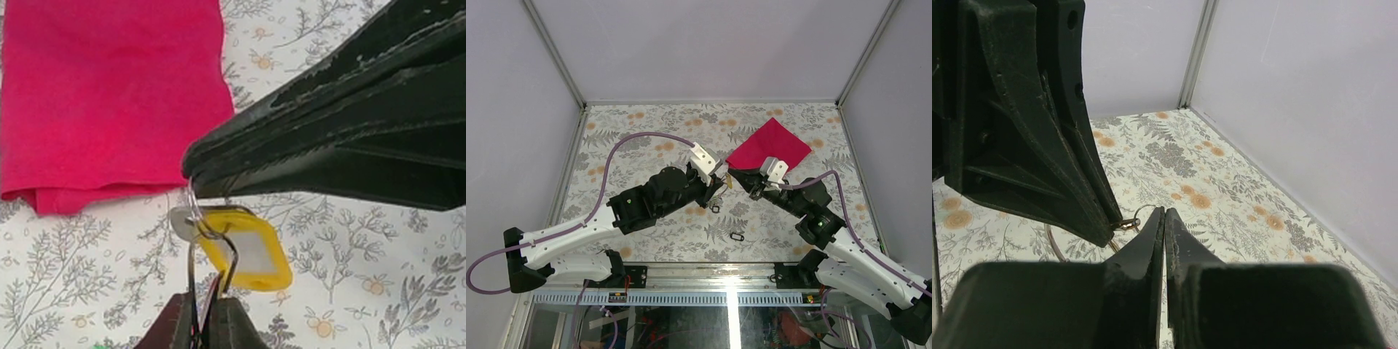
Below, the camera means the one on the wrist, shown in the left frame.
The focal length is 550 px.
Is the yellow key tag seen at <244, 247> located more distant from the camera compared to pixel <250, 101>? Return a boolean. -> False
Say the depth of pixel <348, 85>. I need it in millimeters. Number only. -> 118
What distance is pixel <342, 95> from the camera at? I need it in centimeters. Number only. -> 11.9
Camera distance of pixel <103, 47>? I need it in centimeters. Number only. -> 54.2
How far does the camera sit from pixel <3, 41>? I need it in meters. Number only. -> 0.549
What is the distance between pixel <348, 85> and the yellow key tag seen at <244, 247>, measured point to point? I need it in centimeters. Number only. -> 5.2
